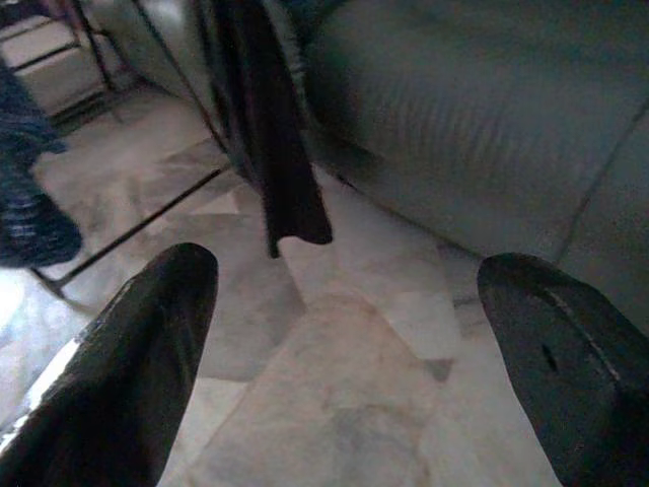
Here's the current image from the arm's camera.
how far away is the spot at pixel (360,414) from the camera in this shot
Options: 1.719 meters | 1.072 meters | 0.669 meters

0.669 meters

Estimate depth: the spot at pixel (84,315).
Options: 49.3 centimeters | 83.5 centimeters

83.5 centimeters

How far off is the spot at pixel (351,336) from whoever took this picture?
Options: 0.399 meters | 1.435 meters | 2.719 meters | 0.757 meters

0.757 meters

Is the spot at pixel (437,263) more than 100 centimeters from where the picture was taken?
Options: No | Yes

No

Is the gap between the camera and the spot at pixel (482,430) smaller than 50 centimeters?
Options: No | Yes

No

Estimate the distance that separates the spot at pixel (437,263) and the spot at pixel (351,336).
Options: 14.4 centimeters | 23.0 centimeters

23.0 centimeters

